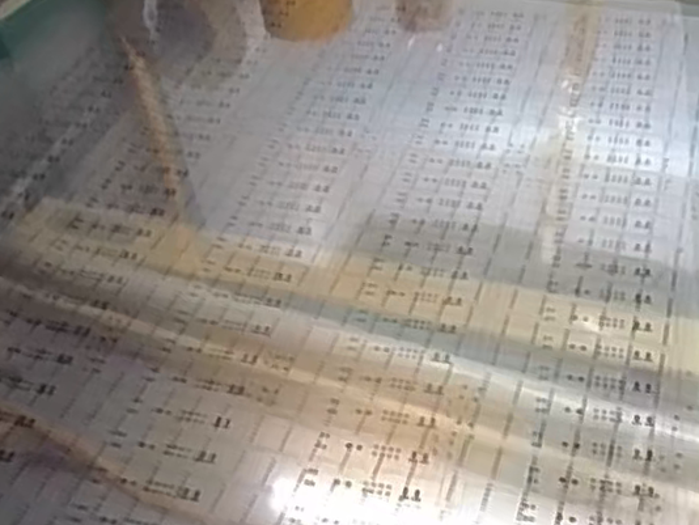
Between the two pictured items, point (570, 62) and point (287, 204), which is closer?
point (287, 204)

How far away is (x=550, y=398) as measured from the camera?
1.193 feet

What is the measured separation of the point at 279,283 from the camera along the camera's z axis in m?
0.430

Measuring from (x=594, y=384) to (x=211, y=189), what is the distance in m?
0.249

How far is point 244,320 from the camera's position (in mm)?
414

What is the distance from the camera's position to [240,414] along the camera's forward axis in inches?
14.73

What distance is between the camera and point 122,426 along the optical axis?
1.235 ft

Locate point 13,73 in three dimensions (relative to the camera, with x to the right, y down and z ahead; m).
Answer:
(-0.296, -0.167, 0.703)

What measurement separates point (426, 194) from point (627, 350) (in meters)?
0.148

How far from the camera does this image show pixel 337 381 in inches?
15.07

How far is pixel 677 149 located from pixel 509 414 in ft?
0.716

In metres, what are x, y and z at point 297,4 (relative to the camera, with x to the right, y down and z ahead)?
(-0.042, -0.212, 0.646)

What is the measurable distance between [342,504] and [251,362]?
0.294 feet

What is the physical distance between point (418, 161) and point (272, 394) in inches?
7.11

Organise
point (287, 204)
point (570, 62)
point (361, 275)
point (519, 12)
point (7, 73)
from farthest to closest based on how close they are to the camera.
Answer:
point (7, 73)
point (519, 12)
point (570, 62)
point (287, 204)
point (361, 275)

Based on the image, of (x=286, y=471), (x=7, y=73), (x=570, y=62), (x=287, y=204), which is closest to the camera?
(x=286, y=471)

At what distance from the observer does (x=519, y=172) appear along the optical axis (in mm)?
473

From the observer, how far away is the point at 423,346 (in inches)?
15.43

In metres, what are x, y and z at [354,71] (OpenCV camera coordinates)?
(0.003, -0.137, 0.563)

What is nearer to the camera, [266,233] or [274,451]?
[274,451]

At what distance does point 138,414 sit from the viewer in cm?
38.2

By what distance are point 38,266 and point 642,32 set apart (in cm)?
44.0

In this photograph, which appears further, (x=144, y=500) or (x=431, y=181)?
(x=431, y=181)
